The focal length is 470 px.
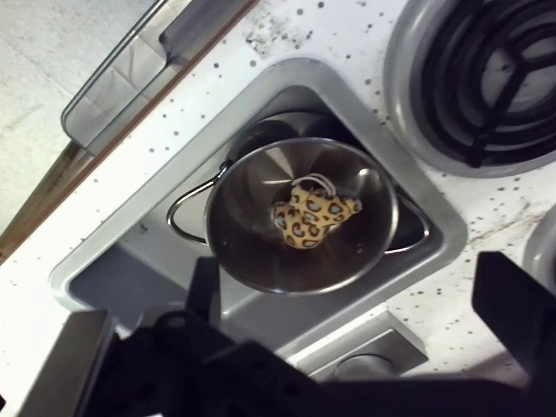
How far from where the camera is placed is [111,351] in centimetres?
10.3

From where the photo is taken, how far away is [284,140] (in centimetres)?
26.9

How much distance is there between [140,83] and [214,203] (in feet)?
0.438

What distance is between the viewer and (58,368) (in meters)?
0.095

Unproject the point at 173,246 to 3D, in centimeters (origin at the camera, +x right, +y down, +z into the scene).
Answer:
(-8.6, 3.1, 38.4)

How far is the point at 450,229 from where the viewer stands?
1.006ft

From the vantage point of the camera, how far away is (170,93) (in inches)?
9.81

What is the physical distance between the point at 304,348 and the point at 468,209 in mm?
162

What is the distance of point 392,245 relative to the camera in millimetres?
330

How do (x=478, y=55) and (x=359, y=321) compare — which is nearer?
(x=478, y=55)

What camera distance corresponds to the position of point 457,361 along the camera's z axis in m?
0.392

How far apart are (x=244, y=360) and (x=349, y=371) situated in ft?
1.014

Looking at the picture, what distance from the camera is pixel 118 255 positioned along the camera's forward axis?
37.6cm

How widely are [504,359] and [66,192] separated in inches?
14.21

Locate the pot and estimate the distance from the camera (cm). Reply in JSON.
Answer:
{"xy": [299, 269], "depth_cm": 33.8}

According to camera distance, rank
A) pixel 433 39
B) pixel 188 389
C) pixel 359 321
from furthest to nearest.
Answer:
pixel 359 321, pixel 433 39, pixel 188 389

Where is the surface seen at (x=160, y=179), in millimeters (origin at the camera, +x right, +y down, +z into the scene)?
(-69, -17, 274)

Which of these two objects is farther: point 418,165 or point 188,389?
point 418,165
